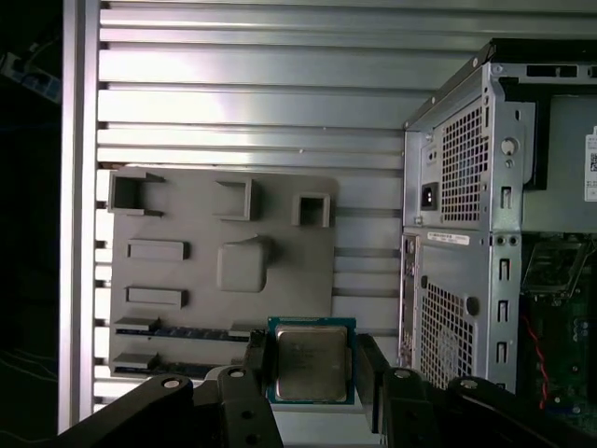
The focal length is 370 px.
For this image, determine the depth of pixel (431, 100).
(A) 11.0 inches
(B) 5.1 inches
A
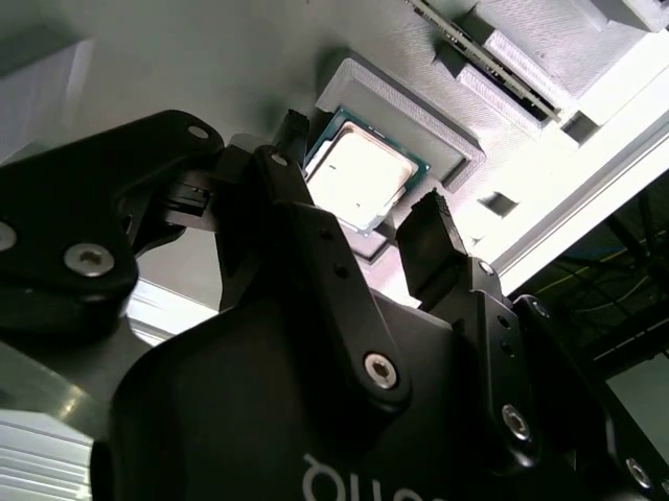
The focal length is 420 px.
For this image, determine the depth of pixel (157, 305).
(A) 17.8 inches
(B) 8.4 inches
B
